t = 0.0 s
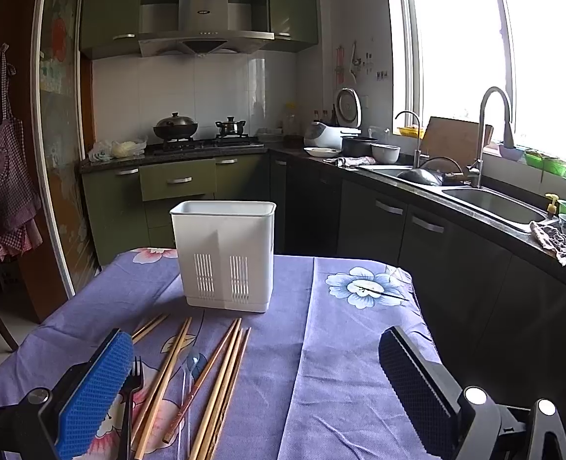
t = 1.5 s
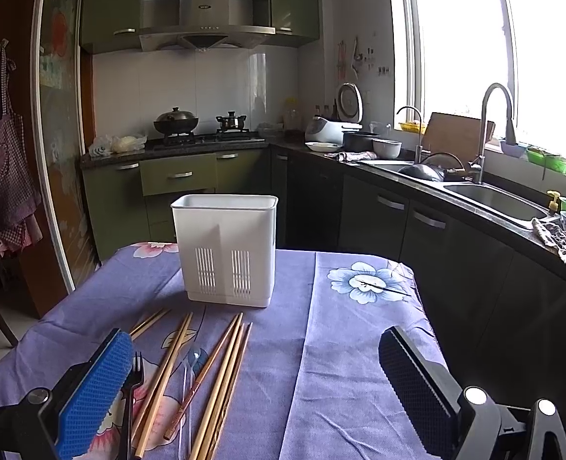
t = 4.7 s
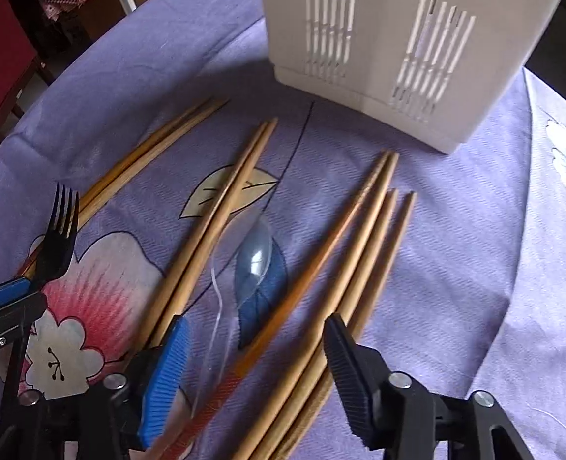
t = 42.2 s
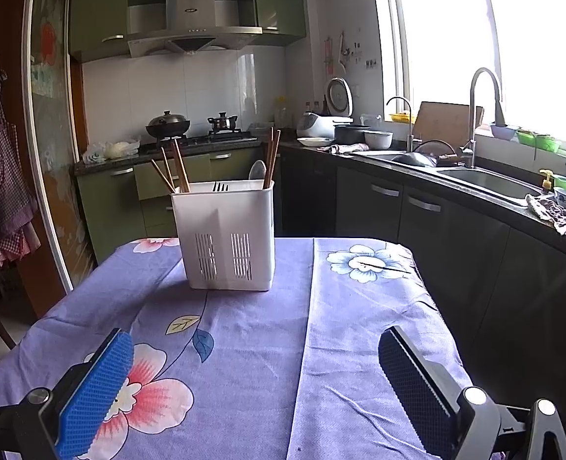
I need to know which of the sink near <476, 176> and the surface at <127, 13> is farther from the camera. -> surface at <127, 13>
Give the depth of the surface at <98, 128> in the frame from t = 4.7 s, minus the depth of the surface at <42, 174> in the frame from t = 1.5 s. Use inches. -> -33.0
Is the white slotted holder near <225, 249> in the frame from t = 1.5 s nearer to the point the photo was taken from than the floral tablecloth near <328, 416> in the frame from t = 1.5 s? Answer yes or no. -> no
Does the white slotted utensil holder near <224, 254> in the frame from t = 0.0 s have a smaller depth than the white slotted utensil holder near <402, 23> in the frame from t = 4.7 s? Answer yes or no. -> no
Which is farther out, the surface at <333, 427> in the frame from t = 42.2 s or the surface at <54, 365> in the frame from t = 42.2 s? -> surface at <54, 365> in the frame from t = 42.2 s
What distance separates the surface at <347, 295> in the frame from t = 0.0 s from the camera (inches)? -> 19.7
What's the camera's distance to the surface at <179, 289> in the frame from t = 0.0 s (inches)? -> 19.8
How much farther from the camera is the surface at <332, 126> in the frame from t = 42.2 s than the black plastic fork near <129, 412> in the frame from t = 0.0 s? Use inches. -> 56.0
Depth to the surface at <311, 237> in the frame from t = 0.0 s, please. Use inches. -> 64.9
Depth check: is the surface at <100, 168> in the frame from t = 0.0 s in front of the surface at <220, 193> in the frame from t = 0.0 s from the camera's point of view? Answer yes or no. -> yes
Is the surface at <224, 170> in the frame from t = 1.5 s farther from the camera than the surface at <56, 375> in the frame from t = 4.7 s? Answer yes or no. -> yes
